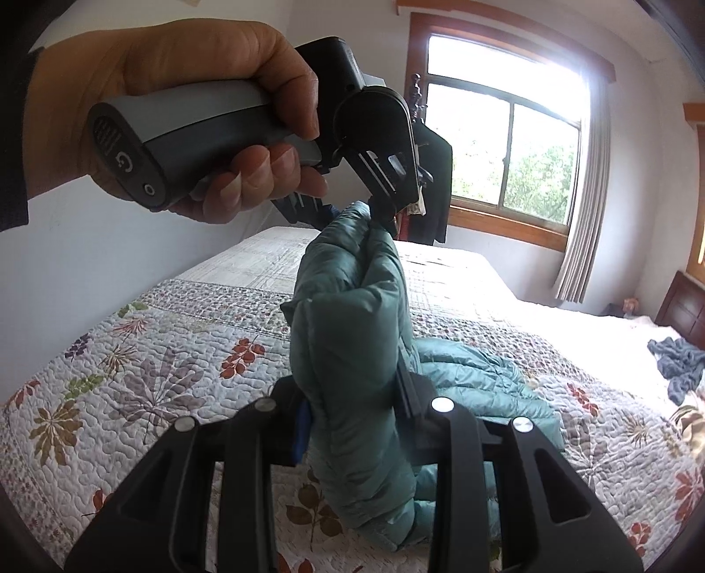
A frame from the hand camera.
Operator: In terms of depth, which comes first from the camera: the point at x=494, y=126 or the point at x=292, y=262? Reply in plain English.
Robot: Of the point at x=494, y=126 and the point at x=292, y=262, the one in front from the camera's view is the point at x=292, y=262.
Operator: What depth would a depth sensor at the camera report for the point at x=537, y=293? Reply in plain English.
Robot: From where the picture was taken, the point at x=537, y=293 is about 6.0 feet away.
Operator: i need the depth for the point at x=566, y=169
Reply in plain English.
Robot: The distance between the lens and the point at x=566, y=169 is 5.0 feet.
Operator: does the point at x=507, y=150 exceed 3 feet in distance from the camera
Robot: Yes
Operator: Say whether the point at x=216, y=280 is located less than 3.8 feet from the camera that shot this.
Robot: Yes
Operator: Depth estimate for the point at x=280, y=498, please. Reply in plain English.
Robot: The point at x=280, y=498 has a depth from the camera of 0.7 feet.
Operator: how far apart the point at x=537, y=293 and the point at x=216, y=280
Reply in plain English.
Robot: The actual distance between the point at x=537, y=293 and the point at x=216, y=280 is close to 7.1 feet.
